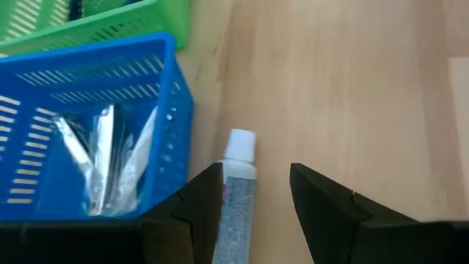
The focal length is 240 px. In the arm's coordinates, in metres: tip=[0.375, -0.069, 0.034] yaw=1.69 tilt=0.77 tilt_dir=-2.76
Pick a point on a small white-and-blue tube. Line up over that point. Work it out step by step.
Small white-and-blue tube: pixel (238, 192)
Spot straight below the gripper: (269, 189)
Error right in the picture ≈ -0.016 m
Error up in the picture ≈ -0.004 m
Picture right, in the arm's axes = (cos(yaw), sin(yaw)) = (cos(1.69), sin(1.69)) = (-0.119, 0.993)
Picture up, in the arm's axes = (-sin(yaw), cos(yaw)) = (-0.993, -0.119)
Move = error right × picture right + error up × picture up = -0.016 × (-0.119, 0.993) + (-0.004) × (-0.993, -0.119) = (0.006, -0.015) m
Goal = tip + move = (0.375, -0.069) + (0.006, -0.015) = (0.381, -0.084) m
Distance to move = √(0.006² + (-0.015)²) = 0.016 m
Lined up before the move (within 0.02 m)? 0.016 < 0.02, so yes
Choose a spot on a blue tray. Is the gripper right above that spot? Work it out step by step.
Blue tray: pixel (87, 132)
Spot straight below the gripper: (269, 189)
Error right in the picture ≈ -0.141 m
Error up in the picture ≈ 0.048 m
Picture right, in the arm's axes = (cos(yaw), sin(yaw)) = (cos(1.69), sin(1.69)) = (-0.119, 0.993)
Picture up, in the arm's axes = (-sin(yaw), cos(yaw)) = (-0.993, -0.119)
Move = error right × picture right + error up × picture up = -0.141 × (-0.119, 0.993) + 0.048 × (-0.993, -0.119) = (-0.031, -0.146) m
Goal = tip + move = (0.375, -0.069) + (-0.031, -0.146) = (0.344, -0.215) m
Distance to move = √((-0.031)² + (-0.146)²) = 0.149 m
Lined up (within 0.02 m)? 0.149 ≥ 0.02, so no
